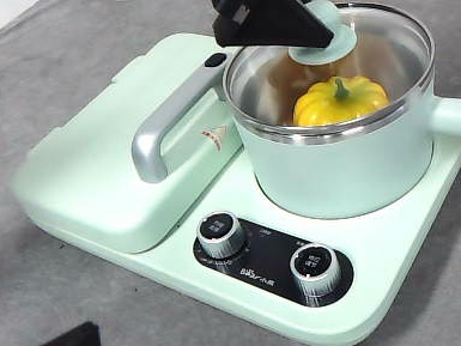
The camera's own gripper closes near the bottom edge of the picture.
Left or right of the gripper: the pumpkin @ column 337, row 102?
right

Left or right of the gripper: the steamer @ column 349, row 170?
right

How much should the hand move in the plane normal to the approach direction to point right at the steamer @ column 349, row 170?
right 0.036 m, then down 0.040 m

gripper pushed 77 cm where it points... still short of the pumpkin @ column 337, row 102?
nope

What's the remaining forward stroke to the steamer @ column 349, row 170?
approx. 0.261 m

